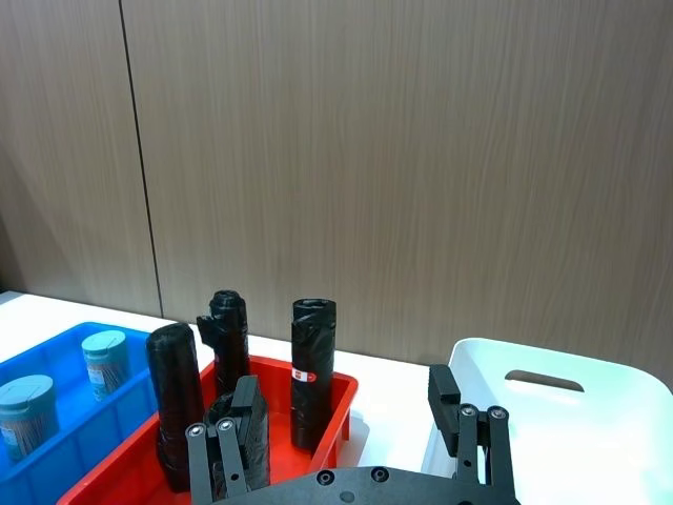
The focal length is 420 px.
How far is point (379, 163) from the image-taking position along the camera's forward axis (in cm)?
54.9

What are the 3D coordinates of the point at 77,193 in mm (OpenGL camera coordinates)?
(-444, 104, -710)

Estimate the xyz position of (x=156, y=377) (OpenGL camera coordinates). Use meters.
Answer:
(-0.156, -0.109, -0.360)

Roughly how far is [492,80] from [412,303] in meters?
0.306

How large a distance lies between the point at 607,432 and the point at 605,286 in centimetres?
17.5

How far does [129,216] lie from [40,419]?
1.208 feet

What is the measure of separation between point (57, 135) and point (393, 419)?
691mm

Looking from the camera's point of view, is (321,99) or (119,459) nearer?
(119,459)

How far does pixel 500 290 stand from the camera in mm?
552

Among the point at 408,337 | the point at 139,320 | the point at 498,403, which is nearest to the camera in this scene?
the point at 498,403

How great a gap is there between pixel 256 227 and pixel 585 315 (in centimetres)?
46.9

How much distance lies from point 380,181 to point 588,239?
266 millimetres

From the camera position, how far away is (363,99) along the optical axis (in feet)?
1.739

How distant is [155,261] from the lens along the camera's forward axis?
2.323 feet

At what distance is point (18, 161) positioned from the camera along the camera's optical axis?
0.723m

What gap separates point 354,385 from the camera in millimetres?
453

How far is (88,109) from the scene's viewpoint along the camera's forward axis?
65.2 centimetres

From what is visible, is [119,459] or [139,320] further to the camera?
[139,320]

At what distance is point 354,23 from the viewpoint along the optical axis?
1.660ft

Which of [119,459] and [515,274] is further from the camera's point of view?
[515,274]

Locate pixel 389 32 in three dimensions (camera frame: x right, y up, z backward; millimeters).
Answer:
(67, 267, -497)

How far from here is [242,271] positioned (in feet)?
2.176

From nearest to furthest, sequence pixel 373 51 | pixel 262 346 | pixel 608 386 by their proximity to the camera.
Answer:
1. pixel 608 386
2. pixel 373 51
3. pixel 262 346
